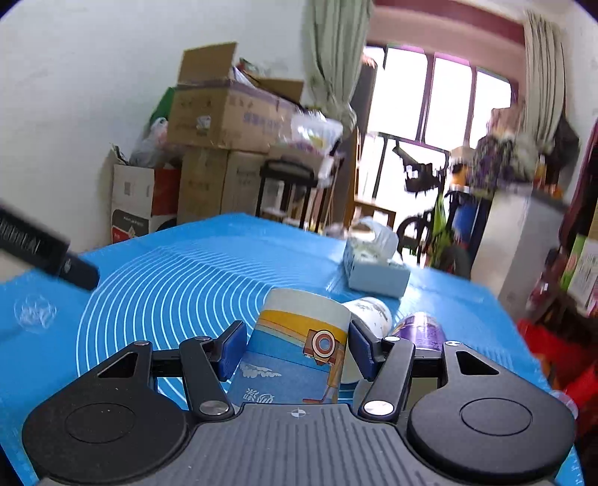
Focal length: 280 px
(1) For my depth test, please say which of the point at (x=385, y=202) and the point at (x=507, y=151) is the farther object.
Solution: the point at (x=385, y=202)
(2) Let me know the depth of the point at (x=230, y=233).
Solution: approximately 55.4cm
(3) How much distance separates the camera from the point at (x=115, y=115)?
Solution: approximately 92.7cm
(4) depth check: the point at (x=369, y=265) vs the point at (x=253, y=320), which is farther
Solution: the point at (x=369, y=265)
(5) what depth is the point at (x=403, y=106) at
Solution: approximately 258.1cm
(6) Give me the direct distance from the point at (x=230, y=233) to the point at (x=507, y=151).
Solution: approximately 195.0cm
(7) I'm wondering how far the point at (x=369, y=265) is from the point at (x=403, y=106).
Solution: approximately 298.0cm
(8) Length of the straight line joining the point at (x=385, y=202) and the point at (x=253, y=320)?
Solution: approximately 298.1cm
